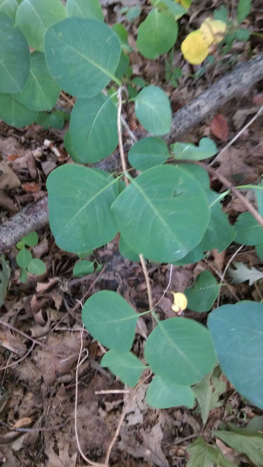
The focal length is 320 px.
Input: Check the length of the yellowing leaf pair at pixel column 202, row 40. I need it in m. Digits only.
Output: 0.047
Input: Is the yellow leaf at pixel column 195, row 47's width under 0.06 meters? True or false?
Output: true
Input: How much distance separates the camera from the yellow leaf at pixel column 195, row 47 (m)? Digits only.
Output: 0.291
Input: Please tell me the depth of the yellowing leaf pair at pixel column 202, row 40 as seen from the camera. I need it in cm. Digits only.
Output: 28.9
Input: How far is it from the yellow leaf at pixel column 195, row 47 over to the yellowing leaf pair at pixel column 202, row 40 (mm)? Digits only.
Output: 8
